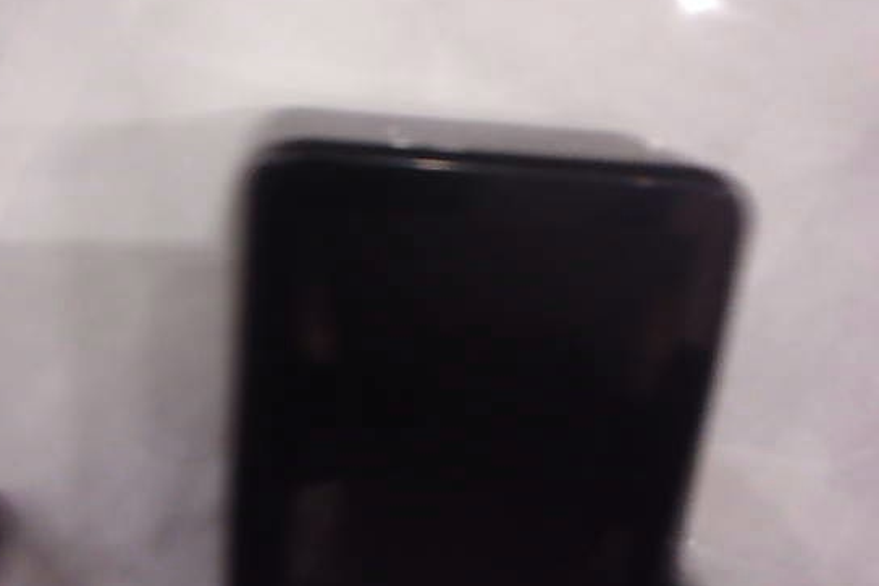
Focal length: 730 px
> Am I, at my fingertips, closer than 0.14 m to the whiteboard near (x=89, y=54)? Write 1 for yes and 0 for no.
1
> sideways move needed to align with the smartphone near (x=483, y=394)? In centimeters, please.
Something like 2.3 cm right.
